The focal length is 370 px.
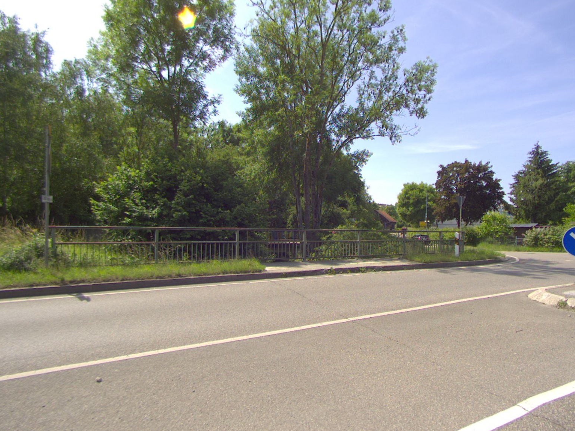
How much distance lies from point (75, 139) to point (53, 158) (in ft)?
9.31

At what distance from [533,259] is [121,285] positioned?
642 inches

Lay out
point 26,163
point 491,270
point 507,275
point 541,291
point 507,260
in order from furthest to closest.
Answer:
point 26,163 → point 507,260 → point 491,270 → point 507,275 → point 541,291

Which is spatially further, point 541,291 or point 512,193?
point 512,193

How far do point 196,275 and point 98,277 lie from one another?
2.03 m

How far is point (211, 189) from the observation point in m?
12.7

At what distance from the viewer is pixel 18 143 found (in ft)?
53.7

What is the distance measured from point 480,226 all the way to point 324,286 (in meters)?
38.7

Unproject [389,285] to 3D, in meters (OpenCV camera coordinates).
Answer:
(2.30, 1.52, 8.36)

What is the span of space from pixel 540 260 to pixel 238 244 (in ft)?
42.0

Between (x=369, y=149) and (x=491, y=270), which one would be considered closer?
(x=491, y=270)

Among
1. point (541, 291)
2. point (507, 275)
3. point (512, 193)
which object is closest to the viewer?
point (541, 291)

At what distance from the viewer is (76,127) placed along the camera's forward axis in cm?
2030

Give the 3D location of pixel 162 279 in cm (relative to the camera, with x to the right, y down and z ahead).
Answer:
(-272, 133, 800)

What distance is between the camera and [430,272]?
34.4 ft

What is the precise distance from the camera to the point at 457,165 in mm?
62349

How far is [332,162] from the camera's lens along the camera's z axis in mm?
24269

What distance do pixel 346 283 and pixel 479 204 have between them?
184ft

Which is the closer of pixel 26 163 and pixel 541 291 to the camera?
pixel 541 291

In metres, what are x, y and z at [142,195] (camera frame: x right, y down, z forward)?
(-4.87, -0.66, 12.36)

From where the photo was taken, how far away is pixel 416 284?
8.65 meters

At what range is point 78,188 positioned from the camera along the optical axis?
77.1 feet

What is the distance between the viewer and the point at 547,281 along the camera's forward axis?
9608 millimetres
